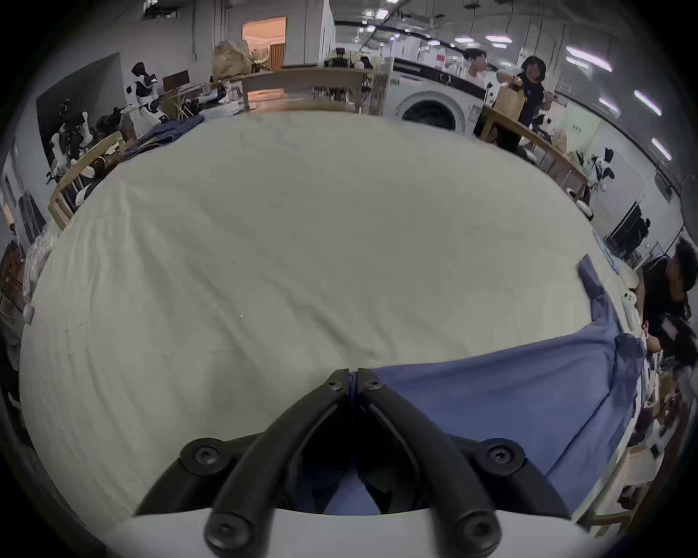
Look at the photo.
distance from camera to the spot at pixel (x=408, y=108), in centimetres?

86.3 centimetres.

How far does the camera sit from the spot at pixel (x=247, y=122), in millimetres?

450 millimetres.

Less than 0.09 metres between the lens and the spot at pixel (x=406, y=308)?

No.

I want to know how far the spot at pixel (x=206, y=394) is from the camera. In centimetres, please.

11.1 centimetres.

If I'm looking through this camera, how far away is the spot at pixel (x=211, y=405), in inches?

4.2 inches.

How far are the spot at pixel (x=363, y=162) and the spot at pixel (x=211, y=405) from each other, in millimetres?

370 millimetres.

